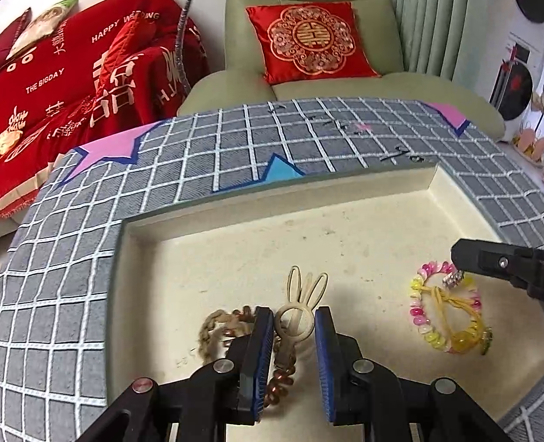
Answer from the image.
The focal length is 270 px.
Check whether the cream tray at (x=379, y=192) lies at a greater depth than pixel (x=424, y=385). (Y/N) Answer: Y
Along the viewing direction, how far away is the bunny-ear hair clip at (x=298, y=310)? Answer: 147mm
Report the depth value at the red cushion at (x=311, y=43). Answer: 771mm
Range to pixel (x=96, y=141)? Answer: 385mm
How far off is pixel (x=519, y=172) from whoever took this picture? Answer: 269mm
